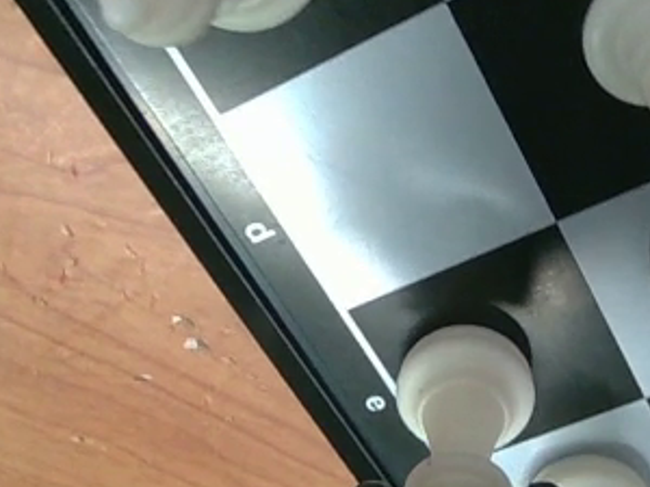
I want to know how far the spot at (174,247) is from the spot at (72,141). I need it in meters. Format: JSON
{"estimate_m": 0.022}
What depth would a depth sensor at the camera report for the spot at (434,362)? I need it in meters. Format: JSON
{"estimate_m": 0.110}
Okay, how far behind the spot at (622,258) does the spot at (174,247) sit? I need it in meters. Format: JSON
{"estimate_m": 0.031}
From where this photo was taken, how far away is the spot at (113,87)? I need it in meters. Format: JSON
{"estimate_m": 0.109}
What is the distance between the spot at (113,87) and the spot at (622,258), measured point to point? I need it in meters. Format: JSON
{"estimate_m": 0.068}
